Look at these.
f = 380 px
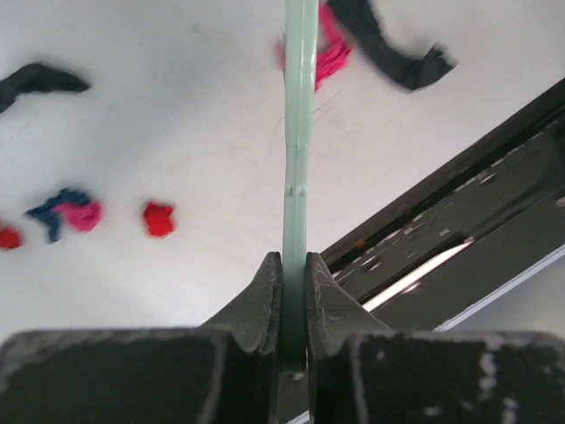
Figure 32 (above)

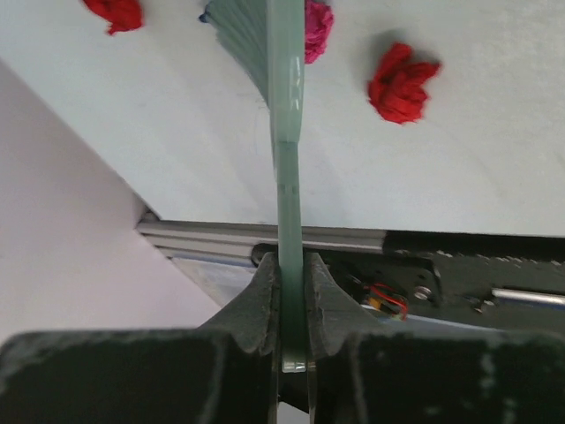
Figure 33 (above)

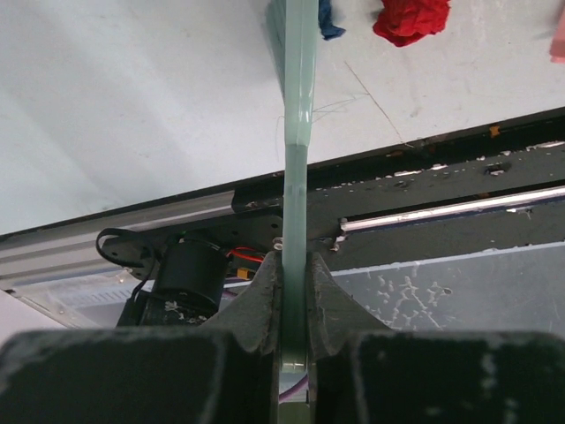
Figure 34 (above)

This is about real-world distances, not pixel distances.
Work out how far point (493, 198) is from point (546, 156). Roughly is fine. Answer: 2 inches
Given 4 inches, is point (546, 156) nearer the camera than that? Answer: no
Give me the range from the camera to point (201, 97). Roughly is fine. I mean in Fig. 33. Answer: 11 inches
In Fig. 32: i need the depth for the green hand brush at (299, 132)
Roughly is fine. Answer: 6 inches
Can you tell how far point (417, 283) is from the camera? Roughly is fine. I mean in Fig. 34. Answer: 16 inches
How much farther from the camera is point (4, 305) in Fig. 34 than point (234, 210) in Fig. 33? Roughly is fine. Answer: 5 inches
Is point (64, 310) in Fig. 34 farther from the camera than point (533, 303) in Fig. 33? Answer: yes
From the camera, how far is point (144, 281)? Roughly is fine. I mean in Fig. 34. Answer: 17 inches
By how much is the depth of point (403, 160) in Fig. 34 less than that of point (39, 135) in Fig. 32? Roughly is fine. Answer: 5 inches
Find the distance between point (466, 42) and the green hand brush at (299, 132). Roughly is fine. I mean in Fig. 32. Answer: 13 inches
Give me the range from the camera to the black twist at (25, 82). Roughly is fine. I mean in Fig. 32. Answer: 16 inches
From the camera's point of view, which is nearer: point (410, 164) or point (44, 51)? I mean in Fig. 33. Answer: point (410, 164)
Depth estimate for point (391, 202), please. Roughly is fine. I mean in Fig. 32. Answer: 16 inches
